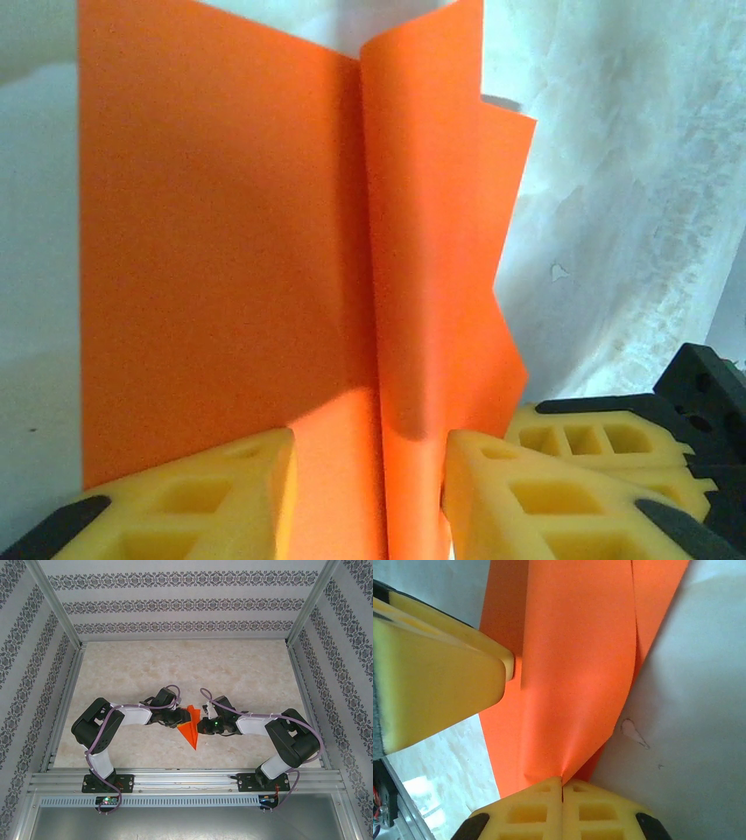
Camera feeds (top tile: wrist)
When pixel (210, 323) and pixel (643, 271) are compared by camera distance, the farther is pixel (643, 271).
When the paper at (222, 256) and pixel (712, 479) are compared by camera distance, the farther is pixel (712, 479).
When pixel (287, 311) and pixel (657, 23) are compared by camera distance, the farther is pixel (657, 23).
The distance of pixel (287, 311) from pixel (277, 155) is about 2.7 centimeters.
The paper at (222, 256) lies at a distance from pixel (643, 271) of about 24.0 centimeters.
